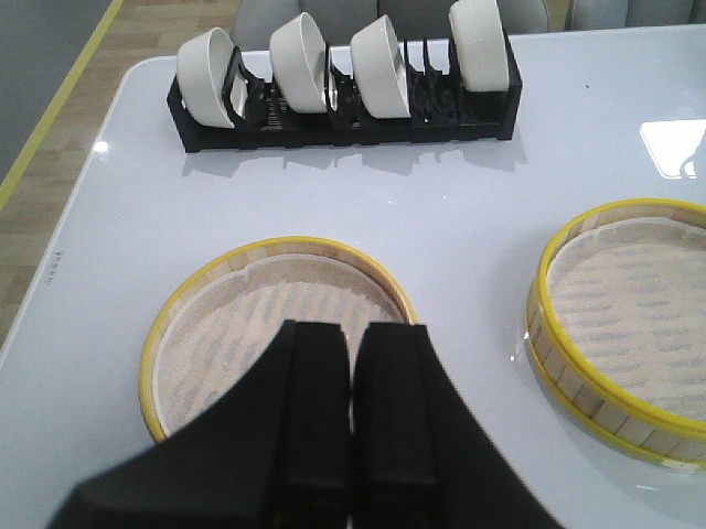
Query: Relative to the camera, is the surface at (475, 357) nearer than the surface at (238, 174)?
Result: Yes.
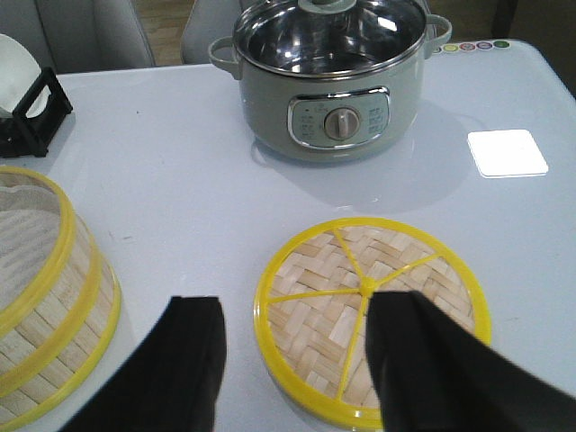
Query: Relative to the camera, is the surface at (353, 415) nearer than the surface at (371, 115)?
Result: Yes.
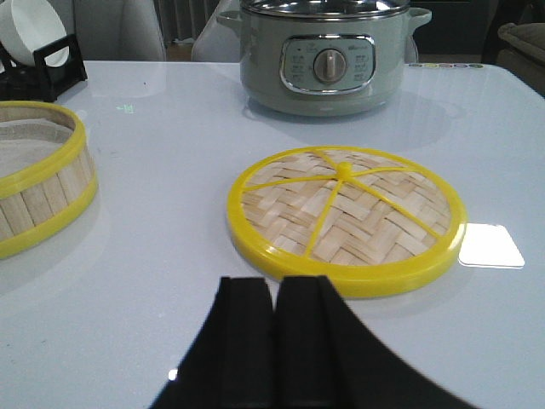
Query: Relative to the camera, is the surface at (48, 23) nearer than the surface at (242, 22)?
Result: No.
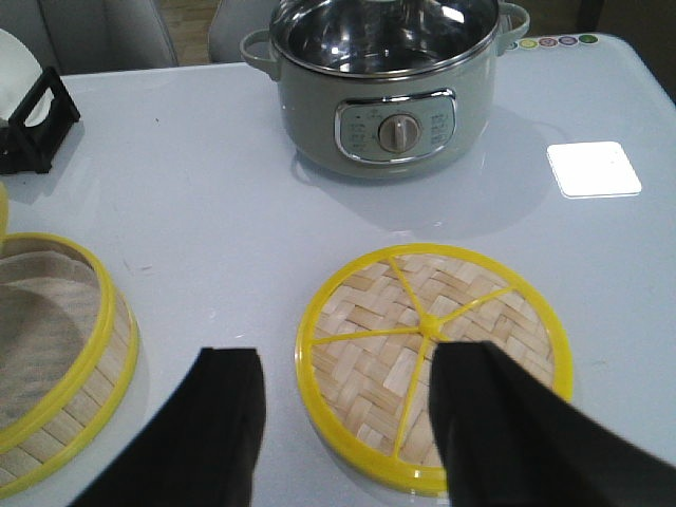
Query: Relative to the camera, is the surface at (433, 367) nearer than the surface at (162, 301)?
Result: Yes.
